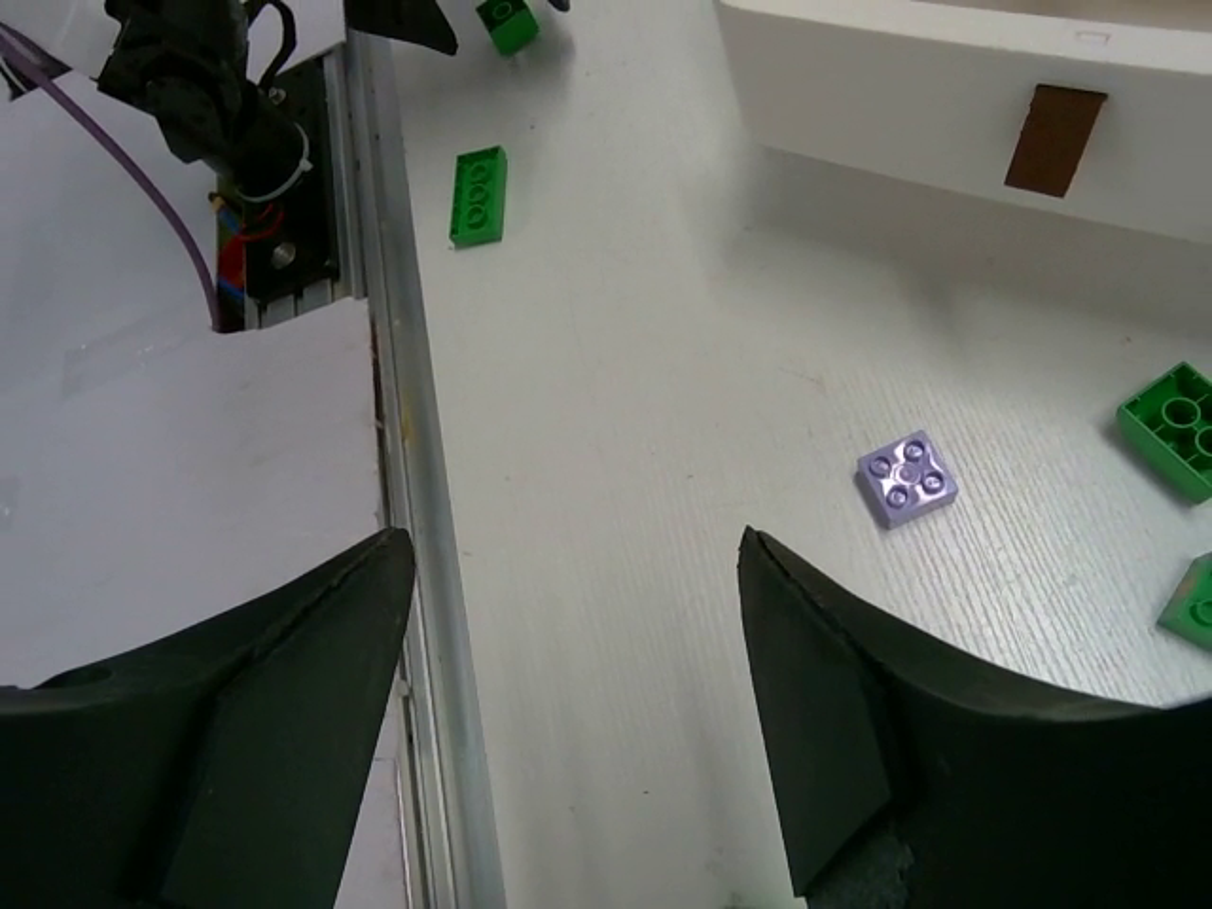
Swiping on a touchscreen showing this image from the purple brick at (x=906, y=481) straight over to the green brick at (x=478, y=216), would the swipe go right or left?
left
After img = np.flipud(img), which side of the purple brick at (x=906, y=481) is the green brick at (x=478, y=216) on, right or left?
left
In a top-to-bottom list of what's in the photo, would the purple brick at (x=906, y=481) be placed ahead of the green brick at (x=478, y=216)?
no
